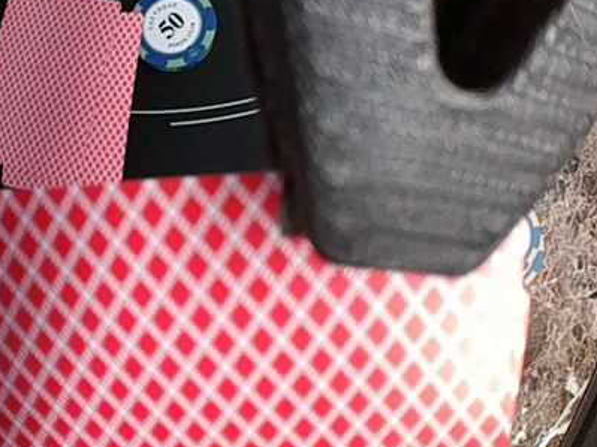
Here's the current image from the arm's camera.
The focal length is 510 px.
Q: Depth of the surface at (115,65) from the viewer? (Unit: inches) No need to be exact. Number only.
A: 8
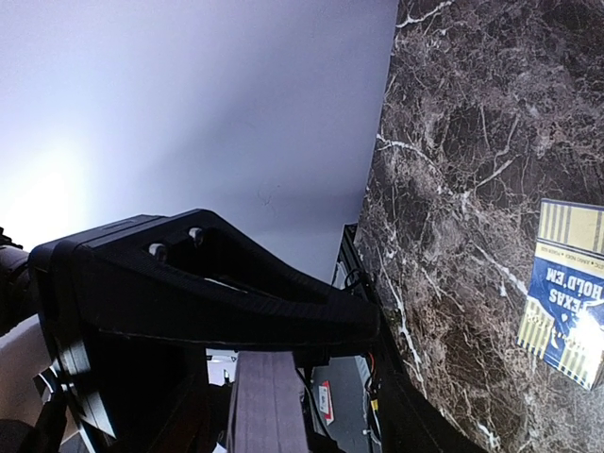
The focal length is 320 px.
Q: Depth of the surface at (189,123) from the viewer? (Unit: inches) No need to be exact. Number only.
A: 18
